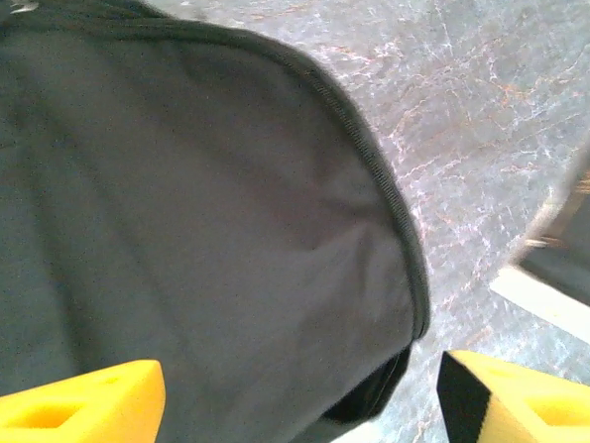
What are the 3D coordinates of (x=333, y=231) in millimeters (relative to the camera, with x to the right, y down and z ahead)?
(22, 6, 219)

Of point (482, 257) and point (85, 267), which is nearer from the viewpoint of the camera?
point (85, 267)

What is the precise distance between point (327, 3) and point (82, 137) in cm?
25.3

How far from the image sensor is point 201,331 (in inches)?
7.92

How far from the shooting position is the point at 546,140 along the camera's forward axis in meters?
0.420

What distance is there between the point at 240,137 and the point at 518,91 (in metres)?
0.340

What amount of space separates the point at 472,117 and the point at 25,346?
15.93 inches

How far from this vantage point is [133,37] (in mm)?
217

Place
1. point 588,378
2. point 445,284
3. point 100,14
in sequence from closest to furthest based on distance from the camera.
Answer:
1. point 100,14
2. point 445,284
3. point 588,378

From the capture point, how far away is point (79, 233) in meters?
0.195

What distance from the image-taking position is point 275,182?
22.3 cm

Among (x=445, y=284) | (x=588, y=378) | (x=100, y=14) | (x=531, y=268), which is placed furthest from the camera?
(x=588, y=378)

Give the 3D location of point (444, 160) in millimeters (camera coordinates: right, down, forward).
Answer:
(144, -59, 376)

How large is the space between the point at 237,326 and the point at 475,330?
26.8 cm

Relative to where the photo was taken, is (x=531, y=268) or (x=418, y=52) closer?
(x=531, y=268)

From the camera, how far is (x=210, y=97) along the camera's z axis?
0.224 metres

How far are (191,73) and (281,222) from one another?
0.327 ft

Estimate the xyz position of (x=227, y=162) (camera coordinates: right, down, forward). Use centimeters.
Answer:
(-3.8, -3.4, 22.2)

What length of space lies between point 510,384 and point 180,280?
166mm

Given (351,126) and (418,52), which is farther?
(418,52)

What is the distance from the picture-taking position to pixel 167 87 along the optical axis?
0.728 feet

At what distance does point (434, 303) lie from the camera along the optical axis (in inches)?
14.24

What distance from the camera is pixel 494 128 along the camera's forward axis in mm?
399
